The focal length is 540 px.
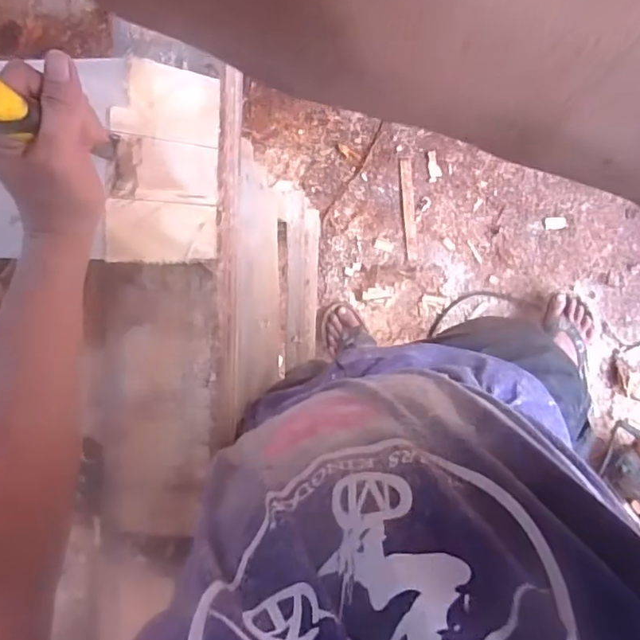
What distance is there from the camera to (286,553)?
284 mm

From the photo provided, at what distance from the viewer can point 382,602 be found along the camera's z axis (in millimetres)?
235

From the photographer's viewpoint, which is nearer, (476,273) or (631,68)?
(476,273)

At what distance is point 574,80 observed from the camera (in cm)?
147.6

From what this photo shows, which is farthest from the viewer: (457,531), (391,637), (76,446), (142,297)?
(142,297)

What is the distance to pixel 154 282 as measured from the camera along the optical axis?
51.4 centimetres

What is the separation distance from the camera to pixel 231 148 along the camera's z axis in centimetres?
51.7

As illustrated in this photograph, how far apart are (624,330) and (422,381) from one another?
101.9 cm

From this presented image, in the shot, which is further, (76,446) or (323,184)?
(323,184)

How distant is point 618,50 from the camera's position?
1.328 metres

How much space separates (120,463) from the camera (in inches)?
21.24

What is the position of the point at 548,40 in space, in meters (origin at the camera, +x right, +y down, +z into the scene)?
(0.589, -0.719, 1.308)

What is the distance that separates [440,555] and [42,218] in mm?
290

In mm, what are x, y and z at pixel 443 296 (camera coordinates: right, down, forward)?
(291, -61, 1273)

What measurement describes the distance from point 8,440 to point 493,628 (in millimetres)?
289

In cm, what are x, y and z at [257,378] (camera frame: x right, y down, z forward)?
(-6.9, 6.1, 61.6)

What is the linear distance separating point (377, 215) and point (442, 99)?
58.2cm

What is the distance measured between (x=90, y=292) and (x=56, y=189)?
23.1 cm

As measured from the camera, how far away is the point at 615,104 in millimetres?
1482

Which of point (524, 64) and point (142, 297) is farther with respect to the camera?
point (524, 64)

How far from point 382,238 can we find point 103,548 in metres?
0.905

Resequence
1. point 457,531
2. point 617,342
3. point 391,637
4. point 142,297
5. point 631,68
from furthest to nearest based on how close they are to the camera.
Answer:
point 631,68 > point 617,342 > point 142,297 > point 457,531 > point 391,637

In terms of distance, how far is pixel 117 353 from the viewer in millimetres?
532
